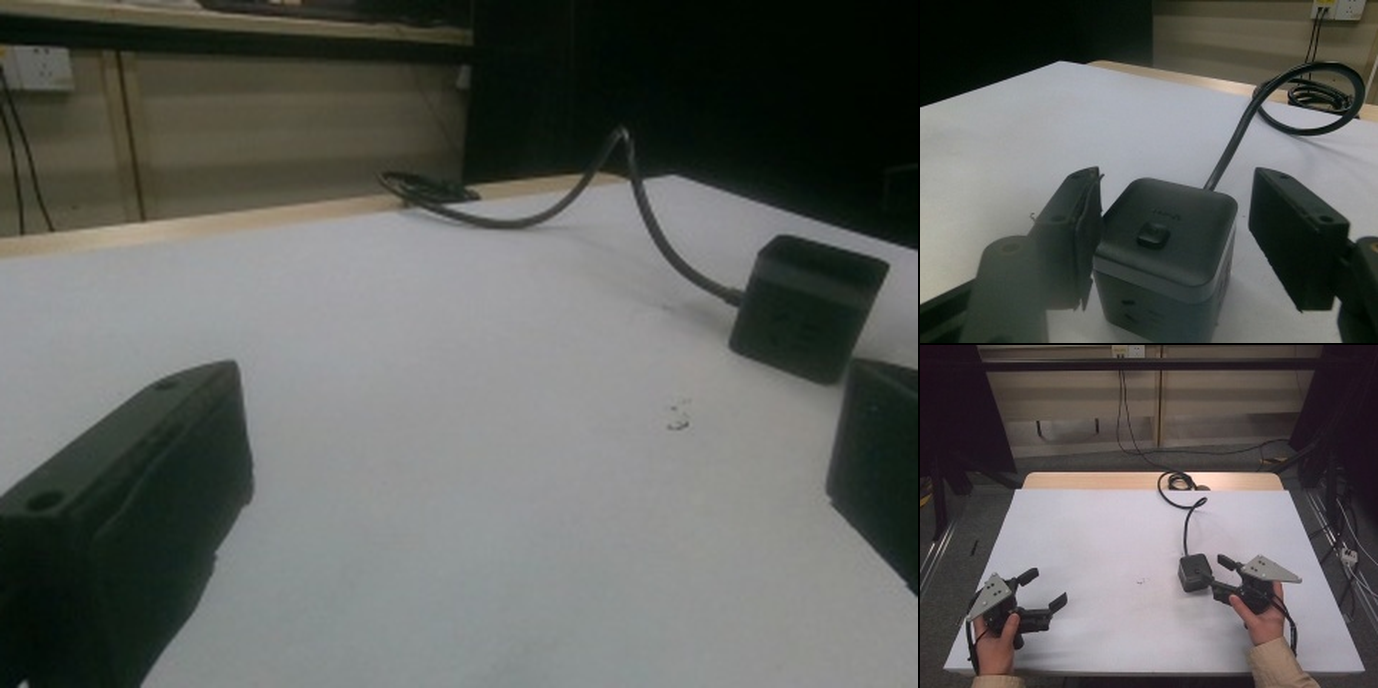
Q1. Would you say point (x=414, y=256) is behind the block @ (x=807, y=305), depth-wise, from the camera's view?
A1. Yes.

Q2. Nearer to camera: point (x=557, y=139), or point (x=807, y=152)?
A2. Point (x=807, y=152).

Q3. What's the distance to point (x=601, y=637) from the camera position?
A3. 17.9 cm.

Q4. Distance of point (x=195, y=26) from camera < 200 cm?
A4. Yes.

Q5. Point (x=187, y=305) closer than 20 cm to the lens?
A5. No.

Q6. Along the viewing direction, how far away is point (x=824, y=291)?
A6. 30.2 cm.

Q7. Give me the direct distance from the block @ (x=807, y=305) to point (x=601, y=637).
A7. 21.3 cm.

